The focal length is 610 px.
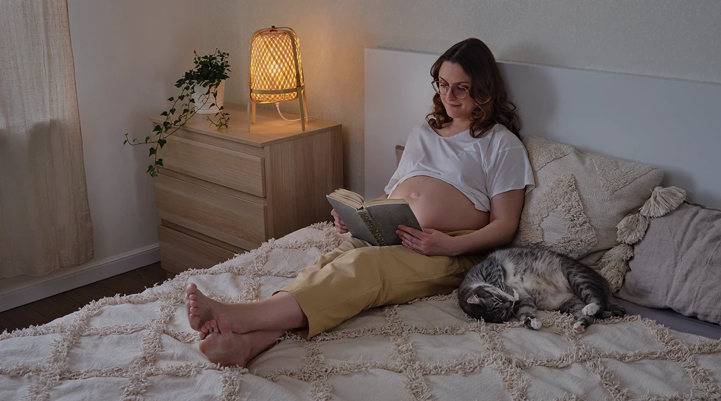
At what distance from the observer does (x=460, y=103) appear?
6.59ft

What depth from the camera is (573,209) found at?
69.9 inches

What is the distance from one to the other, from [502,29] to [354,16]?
0.68 m

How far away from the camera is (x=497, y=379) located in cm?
132

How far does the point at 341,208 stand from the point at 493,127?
23.3 inches

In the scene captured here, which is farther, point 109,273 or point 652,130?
point 109,273

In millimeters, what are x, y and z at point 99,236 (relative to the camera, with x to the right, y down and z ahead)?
(-1236, 172, 2871)

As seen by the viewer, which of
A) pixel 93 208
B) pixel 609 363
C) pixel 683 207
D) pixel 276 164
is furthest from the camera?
pixel 93 208

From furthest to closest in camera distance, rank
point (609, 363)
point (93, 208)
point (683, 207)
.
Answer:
point (93, 208) → point (683, 207) → point (609, 363)

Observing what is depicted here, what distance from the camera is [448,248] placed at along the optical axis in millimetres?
1784

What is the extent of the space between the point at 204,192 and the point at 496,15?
1.41 m

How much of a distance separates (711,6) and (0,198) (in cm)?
259

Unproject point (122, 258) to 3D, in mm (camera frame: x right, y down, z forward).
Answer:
(-1168, 285, 2969)

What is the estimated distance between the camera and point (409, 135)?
2.19 meters

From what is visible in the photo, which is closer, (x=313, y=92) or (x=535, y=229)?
(x=535, y=229)

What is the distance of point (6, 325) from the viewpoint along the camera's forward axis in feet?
8.03

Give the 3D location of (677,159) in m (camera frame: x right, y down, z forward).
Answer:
(0.93, -0.12, 1.77)

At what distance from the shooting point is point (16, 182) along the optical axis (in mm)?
2467

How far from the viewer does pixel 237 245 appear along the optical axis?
2578 millimetres

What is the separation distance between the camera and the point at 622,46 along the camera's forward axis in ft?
6.14

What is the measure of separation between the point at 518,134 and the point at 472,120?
0.17 meters

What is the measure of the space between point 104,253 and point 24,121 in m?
0.75
